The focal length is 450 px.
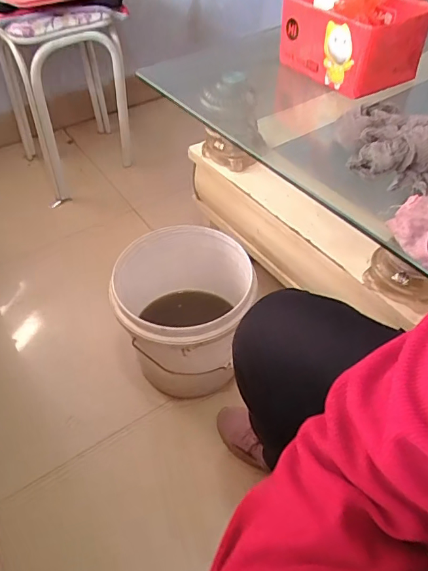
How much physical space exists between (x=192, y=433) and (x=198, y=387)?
0.090 meters

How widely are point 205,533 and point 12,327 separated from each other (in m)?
0.678

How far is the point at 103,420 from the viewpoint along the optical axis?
90.3 cm

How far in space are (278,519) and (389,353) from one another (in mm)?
143

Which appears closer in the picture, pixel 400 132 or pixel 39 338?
pixel 400 132

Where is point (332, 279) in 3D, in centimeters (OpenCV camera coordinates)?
(22.2, -1.2, 84.6)

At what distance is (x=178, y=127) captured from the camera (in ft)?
4.932

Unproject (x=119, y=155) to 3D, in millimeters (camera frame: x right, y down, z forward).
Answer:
(-312, -428, 1495)

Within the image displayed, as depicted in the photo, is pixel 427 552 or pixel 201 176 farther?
pixel 201 176

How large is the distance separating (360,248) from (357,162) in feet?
0.645

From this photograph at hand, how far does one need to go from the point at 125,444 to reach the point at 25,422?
30.7 cm

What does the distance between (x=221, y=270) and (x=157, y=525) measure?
495 mm

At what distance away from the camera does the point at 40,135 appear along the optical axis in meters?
1.317

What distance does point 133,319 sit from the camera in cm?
76.0

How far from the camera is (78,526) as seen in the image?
2.588 ft

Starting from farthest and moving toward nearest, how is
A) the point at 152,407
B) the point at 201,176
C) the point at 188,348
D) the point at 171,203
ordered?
1. the point at 171,203
2. the point at 201,176
3. the point at 152,407
4. the point at 188,348

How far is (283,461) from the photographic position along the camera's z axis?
34.9 centimetres

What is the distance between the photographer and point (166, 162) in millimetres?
1463

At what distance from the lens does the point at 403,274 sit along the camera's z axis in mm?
708

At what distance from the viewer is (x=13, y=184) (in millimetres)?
1405

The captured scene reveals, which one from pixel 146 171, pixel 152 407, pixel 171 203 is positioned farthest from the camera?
pixel 146 171

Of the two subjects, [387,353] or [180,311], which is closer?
[387,353]

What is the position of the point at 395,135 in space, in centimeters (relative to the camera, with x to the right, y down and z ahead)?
(26.7, -22.1, 66.6)
